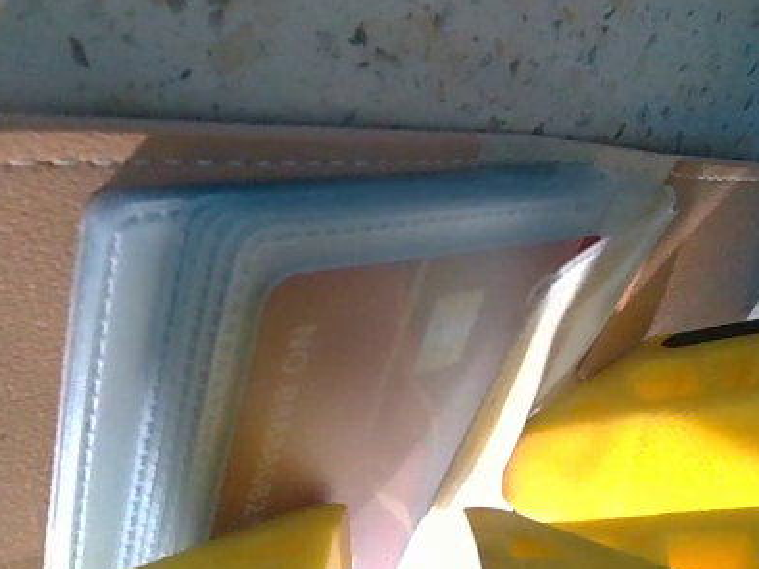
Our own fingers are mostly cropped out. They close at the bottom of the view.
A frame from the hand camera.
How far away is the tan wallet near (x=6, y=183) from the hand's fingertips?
approx. 6.3 centimeters

